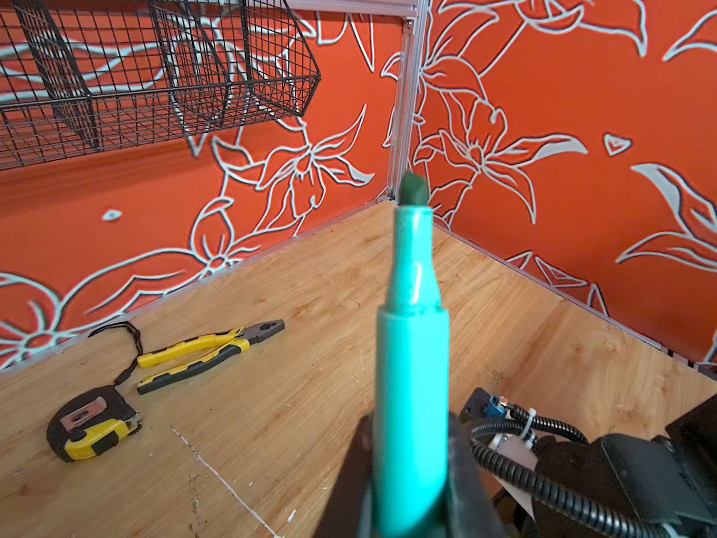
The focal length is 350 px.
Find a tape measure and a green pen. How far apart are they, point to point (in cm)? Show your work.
Tape measure: at (96, 419), depth ≈ 35.6 cm
Green pen: at (411, 330), depth ≈ 6.7 cm
Offset across the image ≈ 35.2 cm
Depth offset = 35.6 − 6.7 = 28.9 cm
Distance = √(offset across the image² + depth offset²) = √(35.2² + 28.9²) = 45.5 cm
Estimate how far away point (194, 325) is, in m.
0.503
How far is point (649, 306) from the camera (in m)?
0.641
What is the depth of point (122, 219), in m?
0.477
